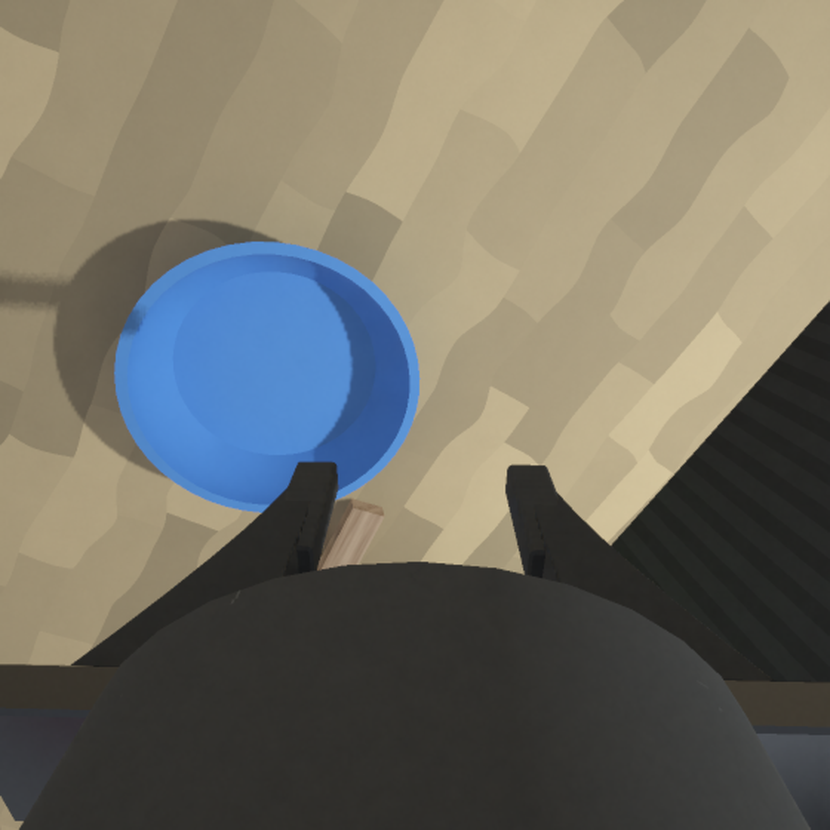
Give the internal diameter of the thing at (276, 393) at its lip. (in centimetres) About 9.5 cm
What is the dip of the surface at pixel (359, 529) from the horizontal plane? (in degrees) About 0 deg
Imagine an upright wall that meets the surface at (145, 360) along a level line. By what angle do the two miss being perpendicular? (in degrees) About 65 deg
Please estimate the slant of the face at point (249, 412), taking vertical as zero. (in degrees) About 90 deg
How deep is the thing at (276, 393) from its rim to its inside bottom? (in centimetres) About 2.1 cm
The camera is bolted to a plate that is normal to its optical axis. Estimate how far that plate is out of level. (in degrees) About 29 deg
